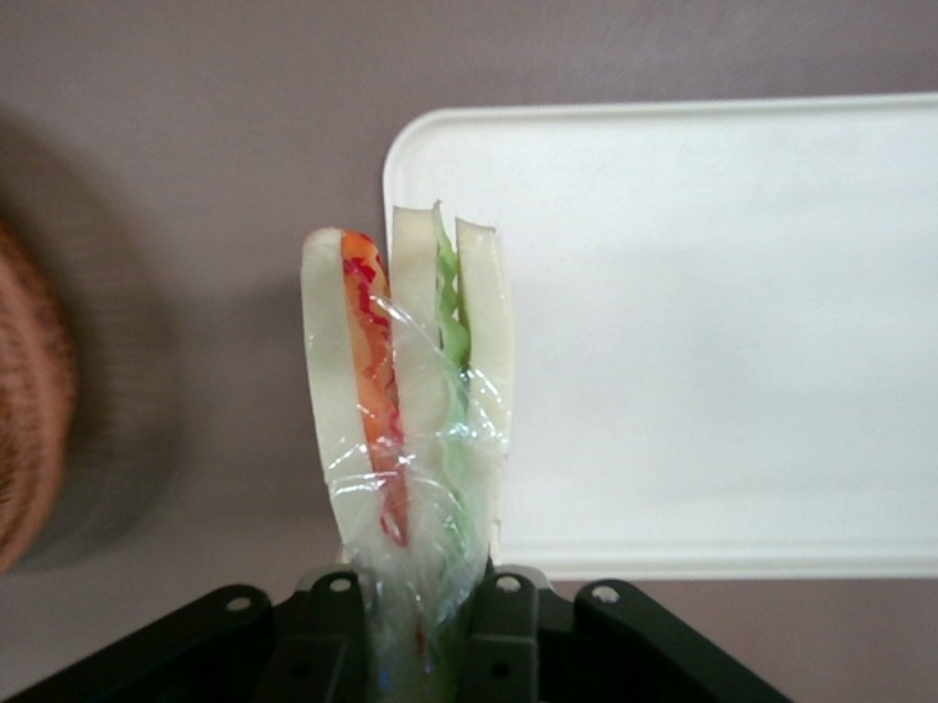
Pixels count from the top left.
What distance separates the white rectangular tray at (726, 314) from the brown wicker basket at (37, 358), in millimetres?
Approximately 347mm.
